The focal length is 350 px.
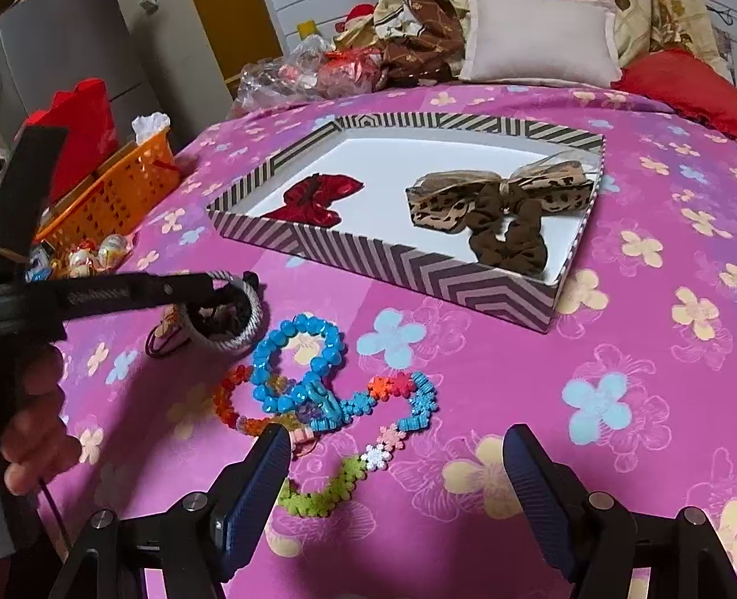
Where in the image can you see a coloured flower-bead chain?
[383, 430]

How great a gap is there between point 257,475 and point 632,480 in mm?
148

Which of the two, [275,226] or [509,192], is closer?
[509,192]

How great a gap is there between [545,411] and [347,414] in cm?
9.5

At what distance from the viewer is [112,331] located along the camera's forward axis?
301mm

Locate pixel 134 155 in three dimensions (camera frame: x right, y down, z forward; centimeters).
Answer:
(-40.8, -26.3, 47.9)

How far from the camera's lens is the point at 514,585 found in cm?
9.3

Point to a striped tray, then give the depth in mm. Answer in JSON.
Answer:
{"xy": [389, 270], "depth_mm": 214}

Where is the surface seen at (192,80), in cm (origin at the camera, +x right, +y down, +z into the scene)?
(-83.6, -105.6, 128.6)

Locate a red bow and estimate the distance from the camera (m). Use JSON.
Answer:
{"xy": [320, 202], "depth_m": 0.313}

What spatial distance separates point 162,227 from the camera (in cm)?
43.3

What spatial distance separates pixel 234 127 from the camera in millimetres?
750

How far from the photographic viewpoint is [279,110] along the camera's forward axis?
78.4 cm

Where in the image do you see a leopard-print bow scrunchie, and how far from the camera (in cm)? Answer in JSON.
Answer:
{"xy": [497, 213], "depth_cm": 21.8}

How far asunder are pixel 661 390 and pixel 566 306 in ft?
0.241

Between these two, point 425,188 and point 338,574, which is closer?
point 338,574

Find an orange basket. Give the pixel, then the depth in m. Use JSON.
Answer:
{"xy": [114, 196], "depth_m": 0.471}

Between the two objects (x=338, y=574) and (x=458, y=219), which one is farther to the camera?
(x=458, y=219)

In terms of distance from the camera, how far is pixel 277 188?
38.8 cm

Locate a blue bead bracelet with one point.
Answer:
(297,362)

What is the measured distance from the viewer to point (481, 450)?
13.8 cm

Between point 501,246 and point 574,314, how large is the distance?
2.32 inches

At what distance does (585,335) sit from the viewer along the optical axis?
162mm
